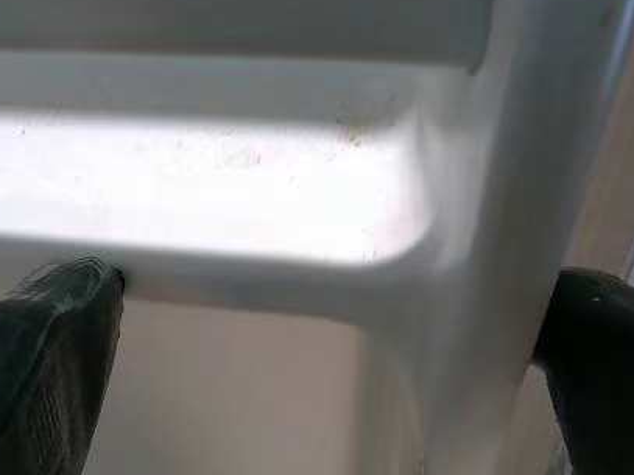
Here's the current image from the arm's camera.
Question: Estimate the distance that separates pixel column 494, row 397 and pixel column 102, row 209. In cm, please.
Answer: 7.1 cm

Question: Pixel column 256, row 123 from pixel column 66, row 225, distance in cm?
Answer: 3.9 cm

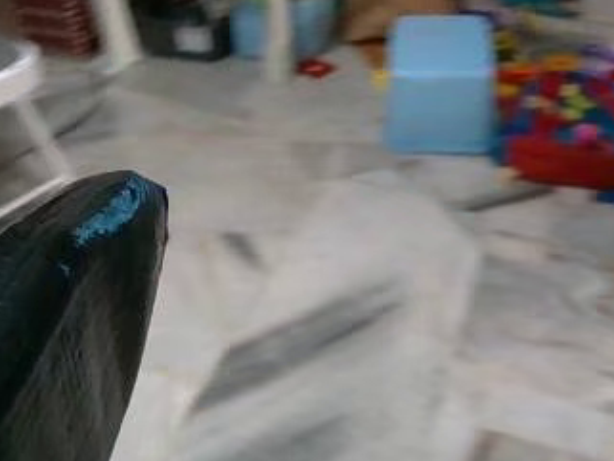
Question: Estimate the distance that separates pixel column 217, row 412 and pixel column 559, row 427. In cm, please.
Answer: 45.5 cm

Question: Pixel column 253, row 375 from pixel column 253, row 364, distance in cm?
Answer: 2.1 cm

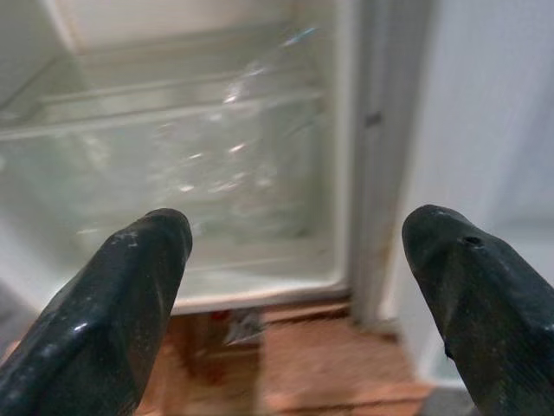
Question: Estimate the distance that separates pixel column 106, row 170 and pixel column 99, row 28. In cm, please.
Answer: 28.1 cm

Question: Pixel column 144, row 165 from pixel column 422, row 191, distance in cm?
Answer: 31.6 cm

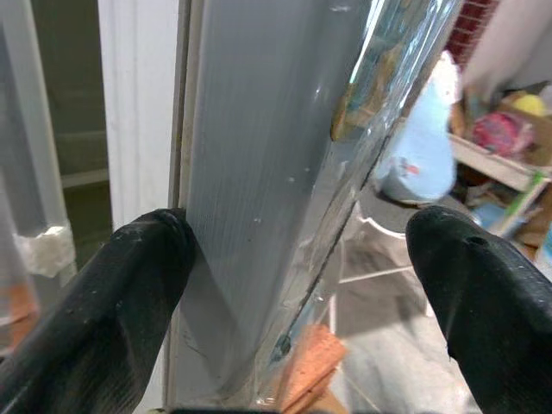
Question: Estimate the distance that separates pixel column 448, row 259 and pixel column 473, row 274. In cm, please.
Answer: 0.9 cm

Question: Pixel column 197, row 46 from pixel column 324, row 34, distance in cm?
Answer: 2.6 cm

